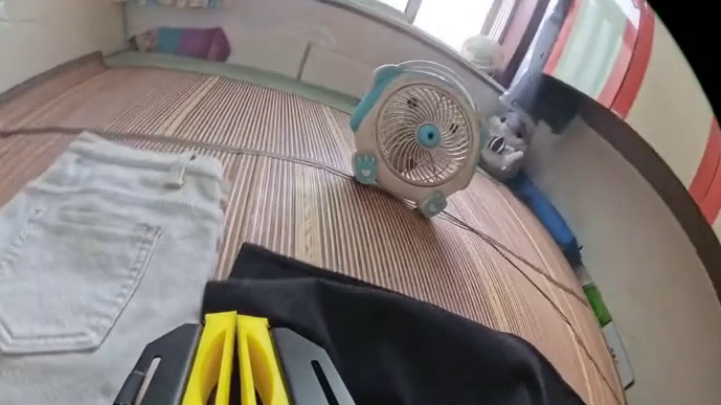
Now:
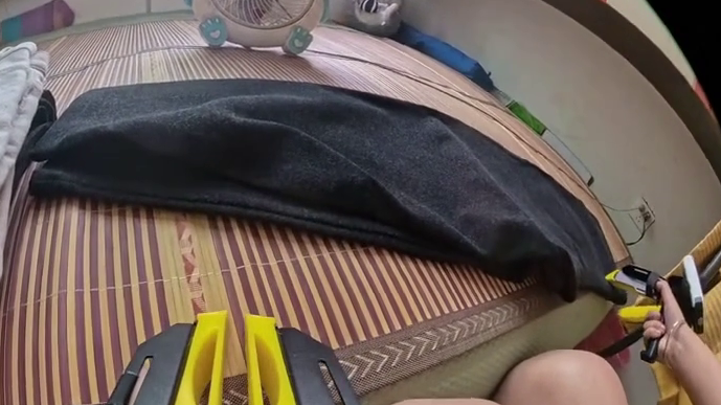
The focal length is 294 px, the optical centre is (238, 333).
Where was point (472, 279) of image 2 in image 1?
out of view
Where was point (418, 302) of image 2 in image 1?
out of view
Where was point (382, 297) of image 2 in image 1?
out of view
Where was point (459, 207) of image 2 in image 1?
out of view
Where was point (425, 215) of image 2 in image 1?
out of view
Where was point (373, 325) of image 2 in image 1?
out of view
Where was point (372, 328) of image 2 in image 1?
out of view
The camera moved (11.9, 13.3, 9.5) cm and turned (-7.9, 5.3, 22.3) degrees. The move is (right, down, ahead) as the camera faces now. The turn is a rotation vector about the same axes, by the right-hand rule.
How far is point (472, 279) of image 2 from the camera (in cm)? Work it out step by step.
In image 1: out of view, so can't triangulate
Depth by eye ≈ 24.4 cm
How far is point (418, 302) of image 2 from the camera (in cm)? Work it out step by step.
In image 1: out of view, so can't triangulate
Depth by eye ≈ 22.6 cm
